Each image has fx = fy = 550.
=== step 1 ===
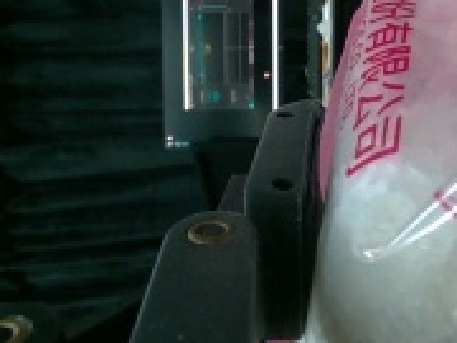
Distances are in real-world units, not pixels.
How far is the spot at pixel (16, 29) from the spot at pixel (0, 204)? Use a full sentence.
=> Between the spot at pixel (16, 29) and the spot at pixel (0, 204), the distance is 2.1 ft.
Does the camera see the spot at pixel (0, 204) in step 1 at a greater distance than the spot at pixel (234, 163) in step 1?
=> yes
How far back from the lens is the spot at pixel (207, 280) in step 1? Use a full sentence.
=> By my estimate, the spot at pixel (207, 280) in step 1 is 0.2 ft from the camera.
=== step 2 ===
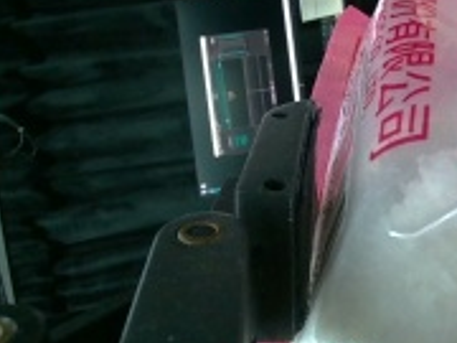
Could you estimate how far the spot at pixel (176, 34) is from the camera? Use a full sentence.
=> The spot at pixel (176, 34) has a depth from the camera of 6.5 ft.
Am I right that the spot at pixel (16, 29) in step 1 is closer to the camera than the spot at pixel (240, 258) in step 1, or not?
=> no
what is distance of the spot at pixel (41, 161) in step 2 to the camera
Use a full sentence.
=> The spot at pixel (41, 161) in step 2 sits 7.2 ft from the camera.
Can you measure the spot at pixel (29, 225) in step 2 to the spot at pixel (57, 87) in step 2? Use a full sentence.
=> Measured point to point, the spot at pixel (29, 225) in step 2 and the spot at pixel (57, 87) in step 2 are 1.7 ft apart.
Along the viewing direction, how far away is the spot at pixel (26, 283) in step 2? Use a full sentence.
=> The spot at pixel (26, 283) in step 2 appears at a camera distance of 7.5 ft.
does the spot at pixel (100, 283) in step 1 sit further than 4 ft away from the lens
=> yes
